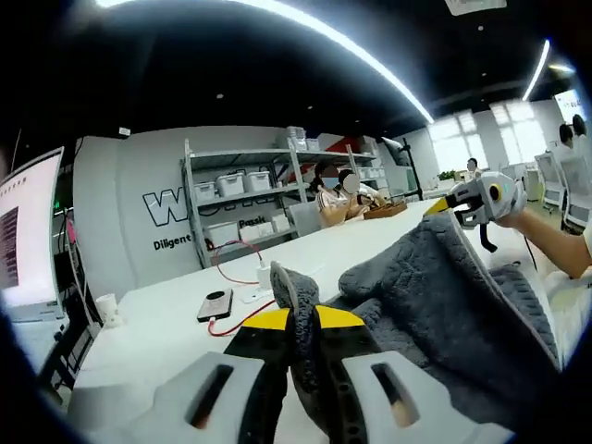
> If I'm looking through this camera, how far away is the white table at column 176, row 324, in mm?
333mm
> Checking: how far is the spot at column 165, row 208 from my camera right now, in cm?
211.0cm
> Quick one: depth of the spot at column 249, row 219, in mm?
2900mm
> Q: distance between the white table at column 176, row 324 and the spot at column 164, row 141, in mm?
2770mm
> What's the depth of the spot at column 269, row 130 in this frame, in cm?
331.7cm
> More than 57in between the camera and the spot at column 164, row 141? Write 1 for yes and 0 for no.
1
